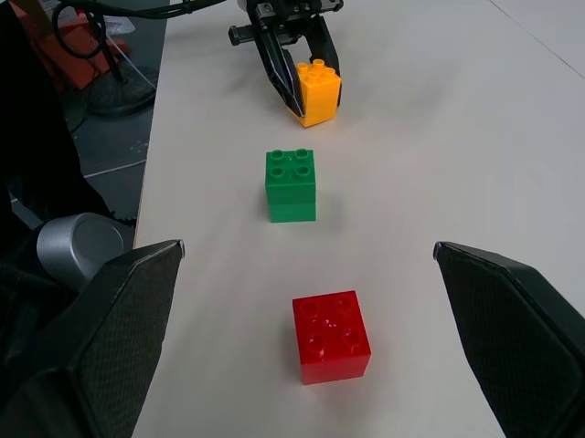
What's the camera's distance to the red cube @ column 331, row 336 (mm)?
Looks like 155 mm.
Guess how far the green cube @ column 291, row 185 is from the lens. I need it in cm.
It's 21.3 cm away.
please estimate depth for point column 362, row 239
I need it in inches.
Point column 362, row 239 sits about 9.0 in away.
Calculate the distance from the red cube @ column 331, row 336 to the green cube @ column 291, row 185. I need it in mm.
Looks like 92 mm.
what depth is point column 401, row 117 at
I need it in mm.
It's 302 mm away.
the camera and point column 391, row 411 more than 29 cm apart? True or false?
false
